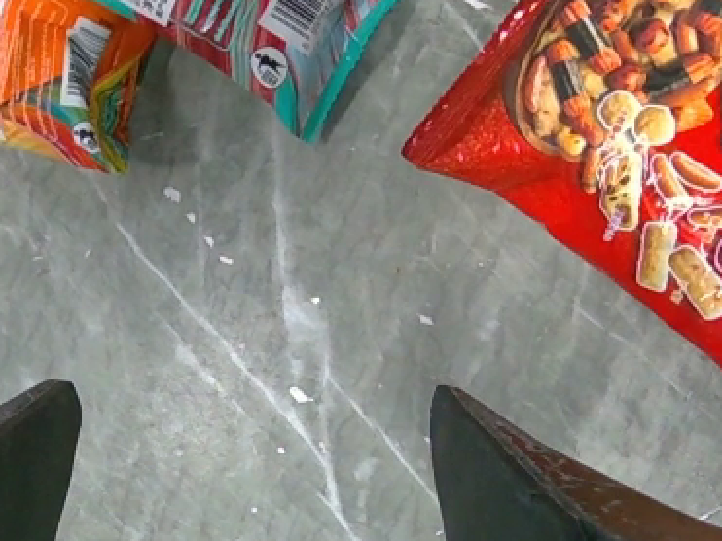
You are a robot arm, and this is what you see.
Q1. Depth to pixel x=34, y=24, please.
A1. 23.1 cm.

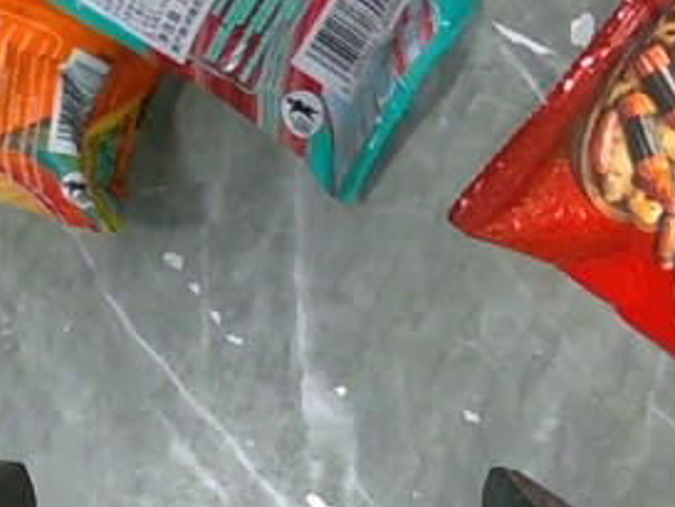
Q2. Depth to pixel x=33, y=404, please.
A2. 29.0 cm.

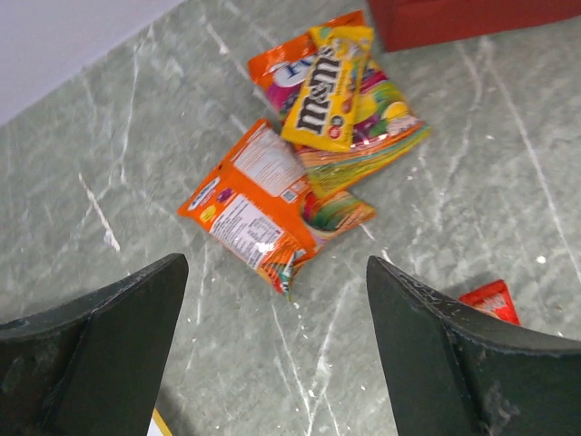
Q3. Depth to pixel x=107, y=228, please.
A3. 38.8 cm.

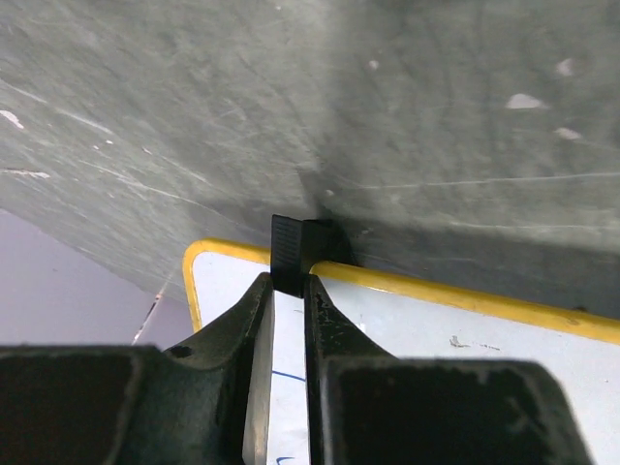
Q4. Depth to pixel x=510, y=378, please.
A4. 3.2 cm.

